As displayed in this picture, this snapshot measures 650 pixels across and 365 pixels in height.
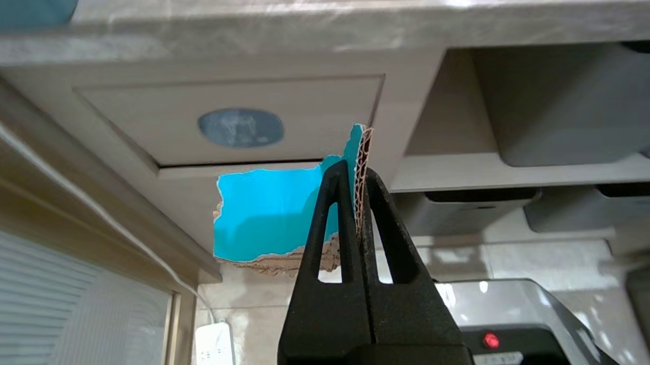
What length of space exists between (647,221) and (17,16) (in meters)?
1.237

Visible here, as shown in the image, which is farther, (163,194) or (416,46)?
(163,194)

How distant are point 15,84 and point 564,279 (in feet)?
4.015

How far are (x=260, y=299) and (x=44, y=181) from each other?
668 mm

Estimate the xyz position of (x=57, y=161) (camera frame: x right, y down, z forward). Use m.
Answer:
(-0.302, -0.023, 0.397)

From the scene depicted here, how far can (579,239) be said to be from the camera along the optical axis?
1041mm

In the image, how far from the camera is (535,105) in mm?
547

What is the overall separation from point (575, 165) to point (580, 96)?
0.806 ft

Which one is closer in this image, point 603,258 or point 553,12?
point 553,12

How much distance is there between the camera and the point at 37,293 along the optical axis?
0.447 meters

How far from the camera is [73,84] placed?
13.29 inches

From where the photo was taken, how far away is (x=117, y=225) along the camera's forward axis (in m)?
0.507

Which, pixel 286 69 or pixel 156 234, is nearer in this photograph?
pixel 286 69

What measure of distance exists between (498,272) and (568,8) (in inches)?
35.62

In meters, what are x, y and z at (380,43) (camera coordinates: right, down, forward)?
(0.040, -0.102, 0.265)

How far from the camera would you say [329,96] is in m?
0.385

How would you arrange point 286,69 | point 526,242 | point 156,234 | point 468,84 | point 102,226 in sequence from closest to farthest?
point 286,69, point 102,226, point 156,234, point 468,84, point 526,242

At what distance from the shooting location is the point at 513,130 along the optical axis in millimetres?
613

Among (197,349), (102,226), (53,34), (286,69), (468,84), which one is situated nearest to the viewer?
(53,34)

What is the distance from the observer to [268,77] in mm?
348

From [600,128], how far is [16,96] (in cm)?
72.4

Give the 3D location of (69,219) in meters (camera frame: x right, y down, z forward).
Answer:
(-0.355, 0.052, 0.489)

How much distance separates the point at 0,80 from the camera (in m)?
0.313
